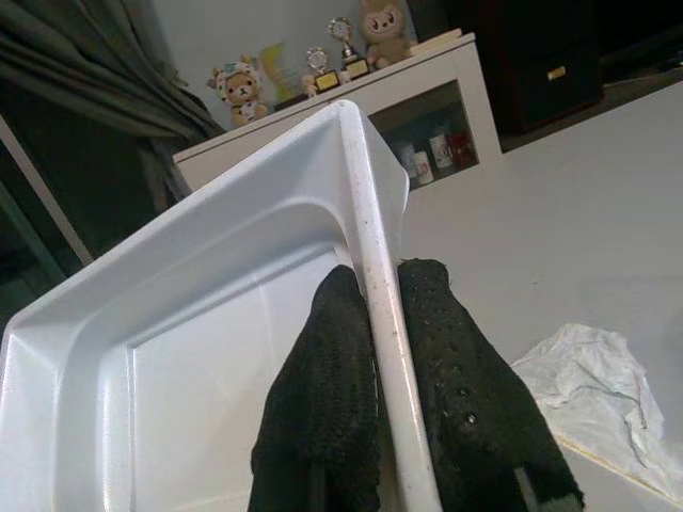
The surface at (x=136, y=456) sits 6.7 in from the camera.
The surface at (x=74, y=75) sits 43.2 in from the camera.
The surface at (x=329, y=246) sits 5.1 in from the camera.
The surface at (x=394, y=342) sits 2.8 in from the camera.
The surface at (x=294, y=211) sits 4.9 in from the camera.
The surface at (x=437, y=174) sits 43.9 in from the camera.
